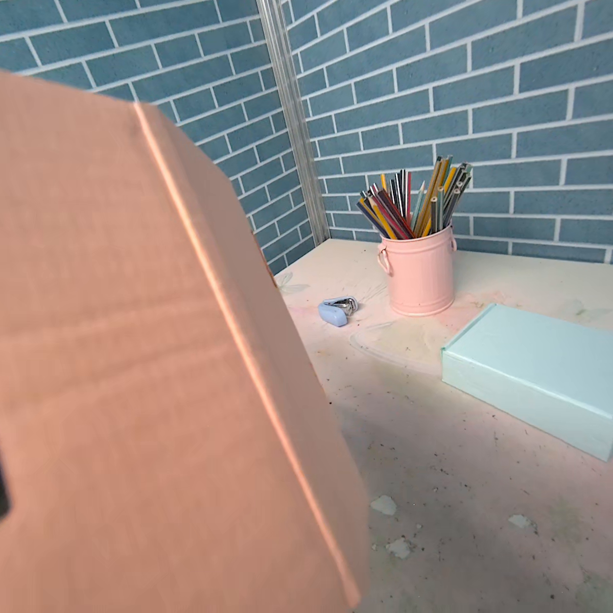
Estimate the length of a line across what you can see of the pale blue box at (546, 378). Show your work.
Actual size ≈ 11.3 cm
Edges: (525, 421), (574, 323)
Apparent size = √((574 − 525)² + (421 − 323)²) = 110 px
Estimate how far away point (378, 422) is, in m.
0.389
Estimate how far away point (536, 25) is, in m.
0.446
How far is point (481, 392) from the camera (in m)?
0.366
